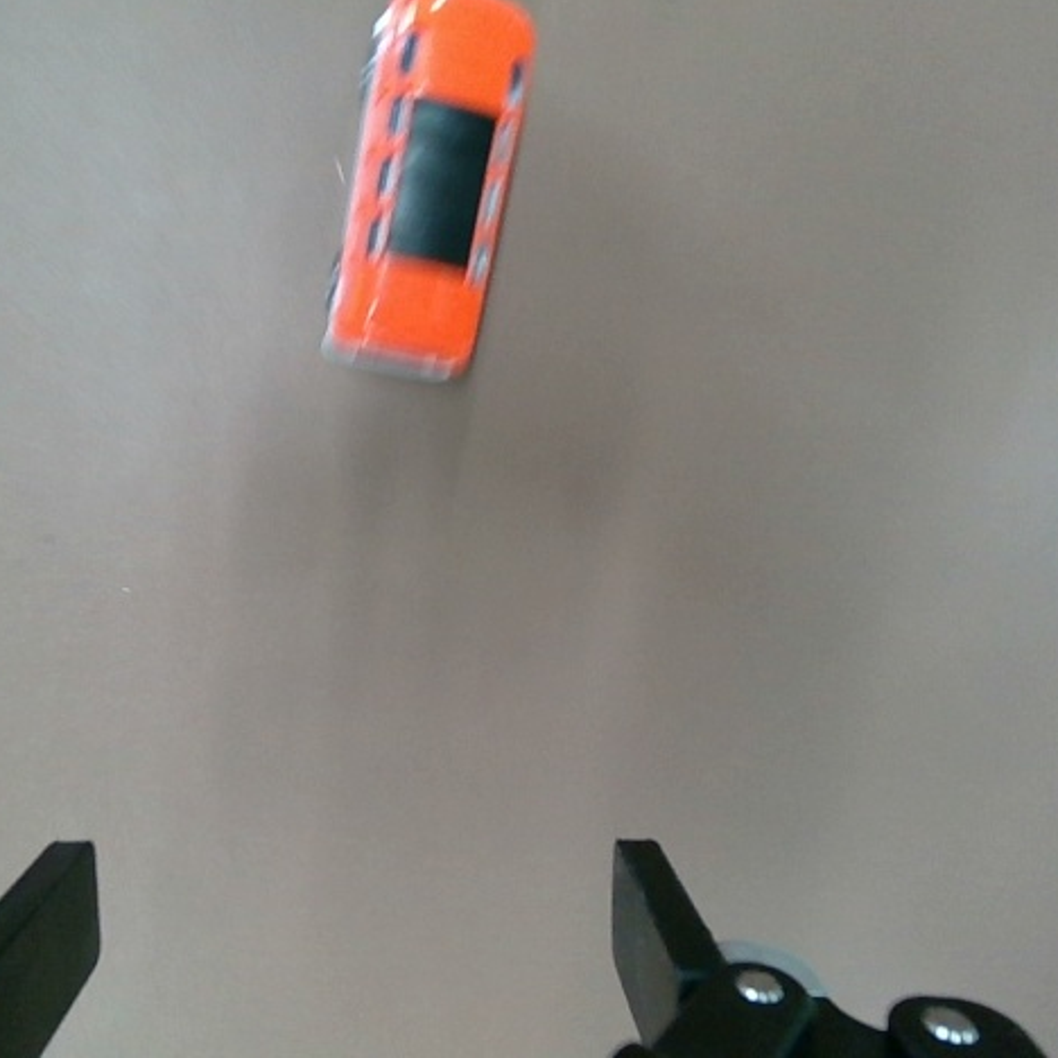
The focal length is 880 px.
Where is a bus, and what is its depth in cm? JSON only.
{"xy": [430, 177], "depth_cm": 26.0}
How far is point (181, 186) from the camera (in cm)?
29.9
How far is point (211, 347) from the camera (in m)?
0.312
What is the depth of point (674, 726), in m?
0.373
